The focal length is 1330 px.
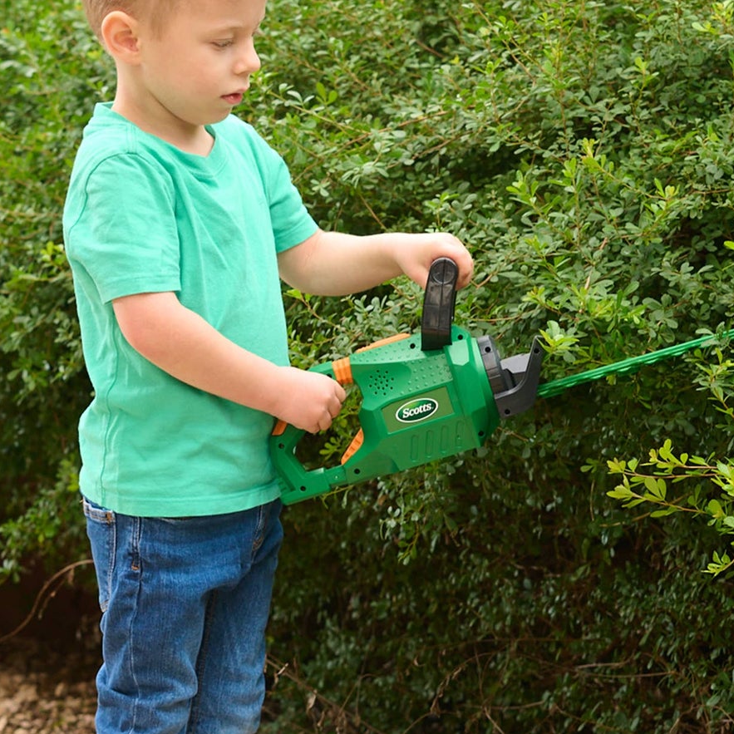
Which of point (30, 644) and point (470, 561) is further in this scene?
point (30, 644)

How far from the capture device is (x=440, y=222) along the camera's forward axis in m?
2.35

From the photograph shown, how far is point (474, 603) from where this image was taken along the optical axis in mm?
2618

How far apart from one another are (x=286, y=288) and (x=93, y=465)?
647 millimetres

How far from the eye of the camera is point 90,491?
2.09m

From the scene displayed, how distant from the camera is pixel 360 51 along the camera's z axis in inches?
110

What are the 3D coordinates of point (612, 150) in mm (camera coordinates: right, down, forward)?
(414, -366, 2270)

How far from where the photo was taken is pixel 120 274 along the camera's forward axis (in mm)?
1899

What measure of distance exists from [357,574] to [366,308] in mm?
763

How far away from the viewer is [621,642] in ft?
8.19

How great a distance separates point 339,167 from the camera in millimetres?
2446

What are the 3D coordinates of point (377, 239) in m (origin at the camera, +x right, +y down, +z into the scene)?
(0.02, -0.20, 2.17)

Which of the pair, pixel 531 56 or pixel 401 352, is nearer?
pixel 401 352

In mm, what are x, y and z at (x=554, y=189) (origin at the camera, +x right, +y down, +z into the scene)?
(328, -311, 2353)

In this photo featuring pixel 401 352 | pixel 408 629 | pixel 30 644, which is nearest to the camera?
pixel 401 352

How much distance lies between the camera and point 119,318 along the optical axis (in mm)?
1933

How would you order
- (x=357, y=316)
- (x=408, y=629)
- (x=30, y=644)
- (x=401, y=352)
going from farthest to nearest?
1. (x=30, y=644)
2. (x=408, y=629)
3. (x=357, y=316)
4. (x=401, y=352)

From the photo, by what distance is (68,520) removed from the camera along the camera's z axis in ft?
10.1

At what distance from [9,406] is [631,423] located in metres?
1.79

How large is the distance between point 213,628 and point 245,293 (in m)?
0.56

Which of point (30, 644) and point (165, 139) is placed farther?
point (30, 644)

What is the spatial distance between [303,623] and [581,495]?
113cm

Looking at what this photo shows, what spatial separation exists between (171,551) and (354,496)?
585 millimetres
